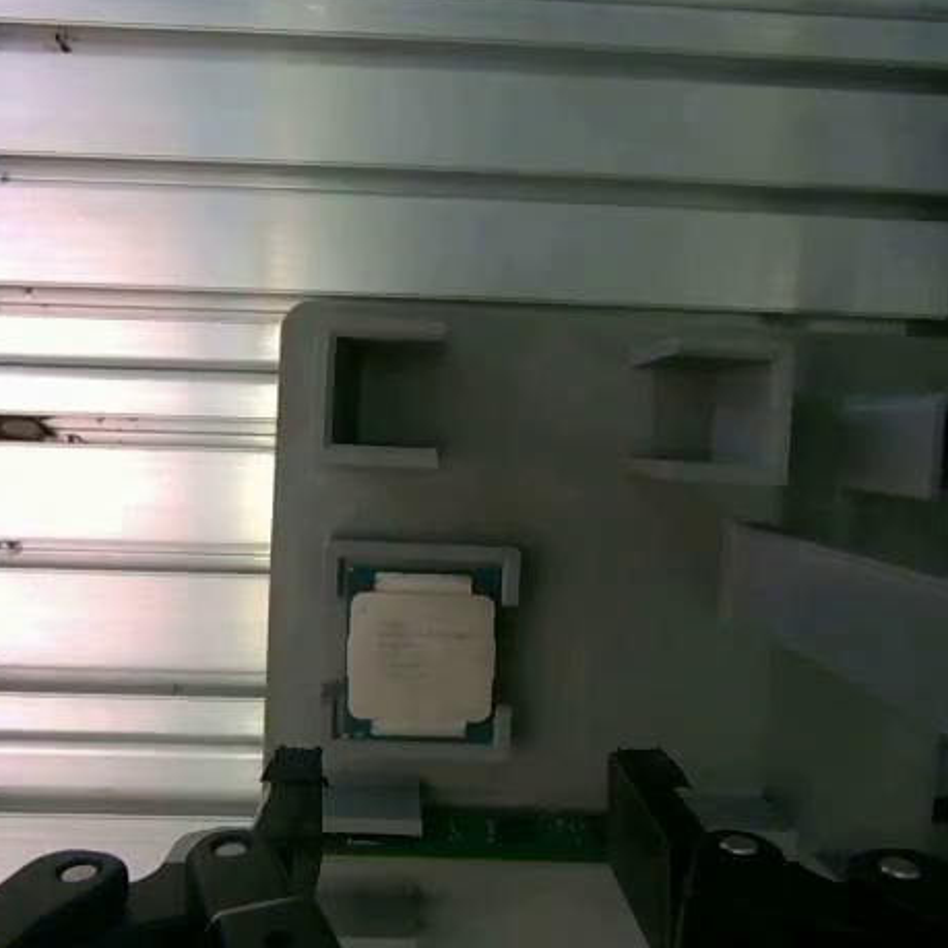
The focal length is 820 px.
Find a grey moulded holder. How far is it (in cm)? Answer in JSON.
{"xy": [715, 395], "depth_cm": 25.1}
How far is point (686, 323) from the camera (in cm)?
25.7
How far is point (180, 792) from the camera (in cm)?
26.3
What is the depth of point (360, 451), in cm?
21.3
